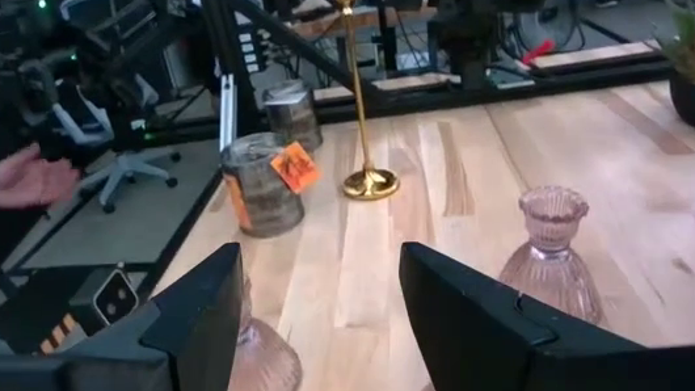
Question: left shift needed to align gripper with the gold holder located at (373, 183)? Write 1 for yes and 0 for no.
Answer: 0

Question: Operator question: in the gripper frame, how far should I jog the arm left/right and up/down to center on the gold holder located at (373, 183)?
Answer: 8.5 centimetres right; 10.8 centimetres down

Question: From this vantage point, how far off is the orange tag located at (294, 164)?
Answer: 43.7 centimetres

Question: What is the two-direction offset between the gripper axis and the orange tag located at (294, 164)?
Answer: 0.7 centimetres left; 7.1 centimetres down

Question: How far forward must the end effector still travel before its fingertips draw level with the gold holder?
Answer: 37.4 centimetres

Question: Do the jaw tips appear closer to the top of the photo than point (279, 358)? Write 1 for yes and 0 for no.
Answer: 1

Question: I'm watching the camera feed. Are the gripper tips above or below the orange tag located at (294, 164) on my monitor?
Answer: below

